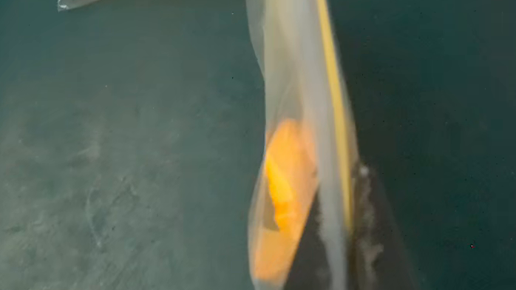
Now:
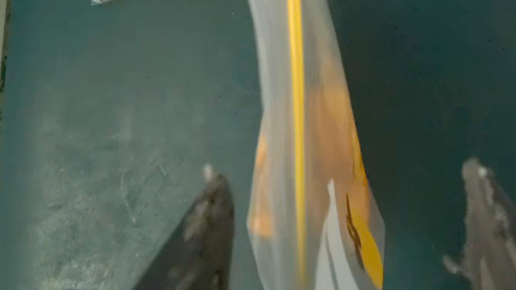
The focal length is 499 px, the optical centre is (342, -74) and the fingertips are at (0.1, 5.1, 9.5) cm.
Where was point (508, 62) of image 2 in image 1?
[502, 78]
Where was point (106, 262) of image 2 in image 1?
out of view
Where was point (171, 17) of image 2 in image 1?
[147, 25]
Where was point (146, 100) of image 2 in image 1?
[118, 114]
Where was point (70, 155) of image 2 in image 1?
[32, 172]
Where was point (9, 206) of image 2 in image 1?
out of view
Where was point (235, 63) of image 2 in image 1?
[214, 75]
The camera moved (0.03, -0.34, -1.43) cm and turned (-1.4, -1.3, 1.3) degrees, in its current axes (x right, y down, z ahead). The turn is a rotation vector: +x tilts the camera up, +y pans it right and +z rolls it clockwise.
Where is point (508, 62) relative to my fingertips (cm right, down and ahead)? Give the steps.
Match in image 1: (502, 78)
Lens distortion: small
Corrected for the turn = (502, 78) rotated by (1.4, 1.3, -1.3) degrees = (517, 62)
Disparity in x = 517 - 508 = 9 px, too small to triangulate
Depth ≈ 32.5 cm
Right of the camera ≈ 10.8 cm
Down from the camera ≈ 8.3 cm
Offset = (right, down, depth) - fingertips = (10.8, 8.3, 32.5) - (0.1, 5.1, 9.5) = (10.7, 3.2, 23.0) cm
Between the fingers? no
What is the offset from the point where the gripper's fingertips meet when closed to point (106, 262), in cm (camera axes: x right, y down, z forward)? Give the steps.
Match in image 1: out of view, so can't triangulate
Depth ≈ 25.5 cm
Right of the camera ≈ -12.1 cm
Down from the camera ≈ 16.1 cm
Offset = (right, down, depth) - fingertips = (-12.1, 16.1, 25.5) - (0.1, 5.1, 9.5) = (-12.2, 11.0, 16.0) cm
Between the fingers? no
